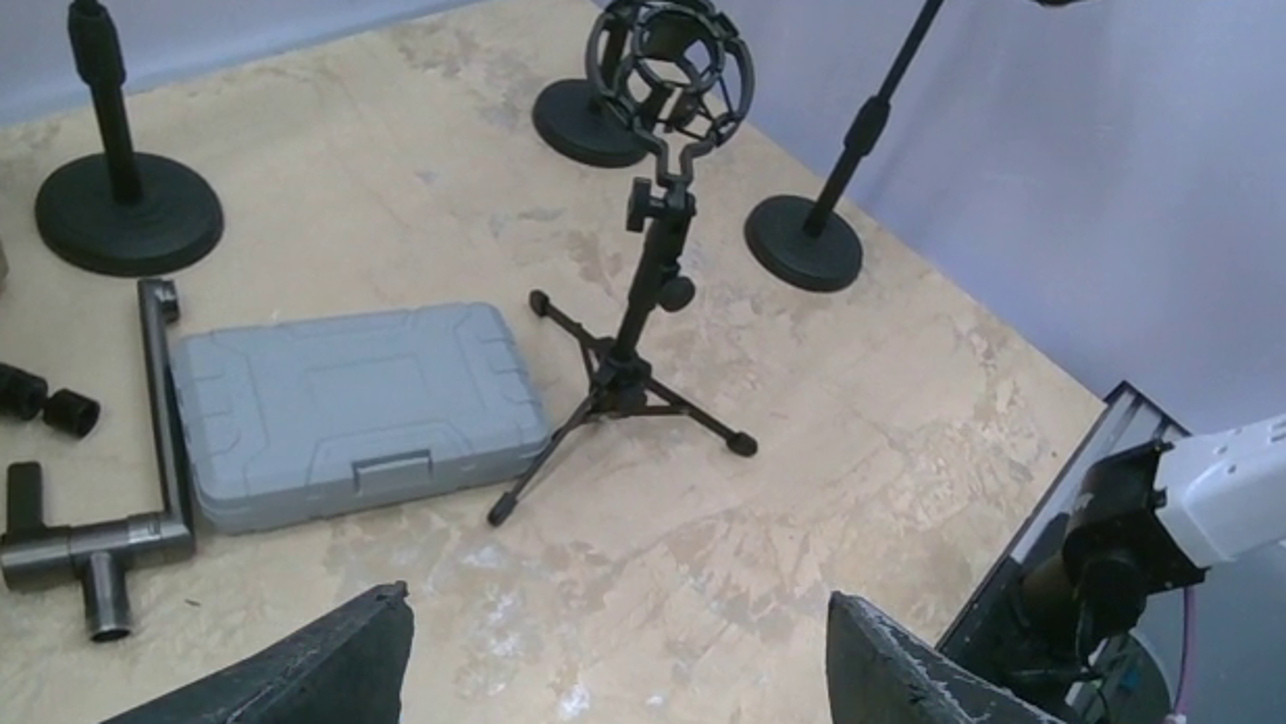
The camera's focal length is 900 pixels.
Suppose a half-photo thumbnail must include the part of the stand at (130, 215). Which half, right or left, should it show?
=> Left.
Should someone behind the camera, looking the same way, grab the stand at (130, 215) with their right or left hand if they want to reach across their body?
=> Right.
